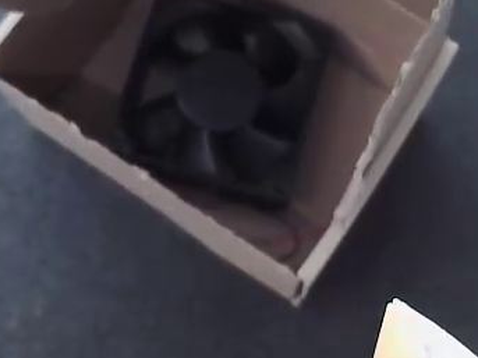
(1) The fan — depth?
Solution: 36.7 centimeters
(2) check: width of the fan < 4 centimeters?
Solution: No
